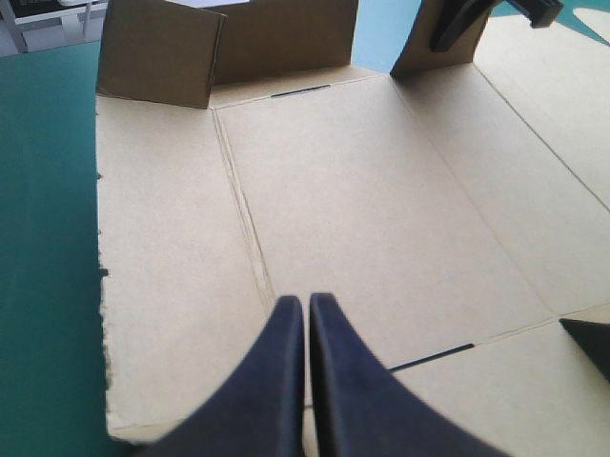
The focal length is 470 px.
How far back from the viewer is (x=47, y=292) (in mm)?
335

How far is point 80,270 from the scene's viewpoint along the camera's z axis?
13.64 inches

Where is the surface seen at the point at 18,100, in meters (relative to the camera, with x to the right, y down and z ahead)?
(-0.319, -0.119, 0.539)

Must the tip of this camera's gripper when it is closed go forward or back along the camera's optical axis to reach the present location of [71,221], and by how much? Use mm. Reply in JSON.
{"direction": "forward", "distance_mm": 266}

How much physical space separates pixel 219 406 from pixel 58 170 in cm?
42.5

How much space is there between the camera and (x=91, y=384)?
11.14 inches

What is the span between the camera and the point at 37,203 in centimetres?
40.6

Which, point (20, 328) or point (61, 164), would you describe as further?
point (61, 164)

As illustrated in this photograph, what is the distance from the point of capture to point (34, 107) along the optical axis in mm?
526

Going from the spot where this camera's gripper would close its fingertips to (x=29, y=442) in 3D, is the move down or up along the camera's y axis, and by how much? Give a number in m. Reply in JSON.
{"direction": "down", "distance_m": 0.100}

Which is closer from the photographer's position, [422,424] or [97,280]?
[422,424]

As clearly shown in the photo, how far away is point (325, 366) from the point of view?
0.278 feet

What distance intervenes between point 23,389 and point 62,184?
0.19m

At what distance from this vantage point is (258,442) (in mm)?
61

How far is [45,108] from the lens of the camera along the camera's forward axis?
1.713 feet

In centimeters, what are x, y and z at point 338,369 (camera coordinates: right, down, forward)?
(0.6, 2.8, 8.2)

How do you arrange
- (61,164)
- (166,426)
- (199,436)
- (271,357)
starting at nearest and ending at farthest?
1. (199,436)
2. (271,357)
3. (166,426)
4. (61,164)

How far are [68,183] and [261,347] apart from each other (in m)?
0.39

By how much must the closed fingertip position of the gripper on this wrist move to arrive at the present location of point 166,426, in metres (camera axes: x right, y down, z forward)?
(-0.060, 0.064, 0.085)

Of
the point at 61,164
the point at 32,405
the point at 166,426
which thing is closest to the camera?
the point at 166,426

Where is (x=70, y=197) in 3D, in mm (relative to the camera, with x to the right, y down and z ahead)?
(-198, -7, 407)

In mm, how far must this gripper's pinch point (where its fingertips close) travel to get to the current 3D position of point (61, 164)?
400

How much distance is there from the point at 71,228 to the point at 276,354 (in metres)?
0.34

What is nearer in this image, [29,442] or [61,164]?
[29,442]

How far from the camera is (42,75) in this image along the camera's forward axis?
575 mm

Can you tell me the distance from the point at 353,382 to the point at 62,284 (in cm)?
31.8

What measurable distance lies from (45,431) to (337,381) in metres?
0.26
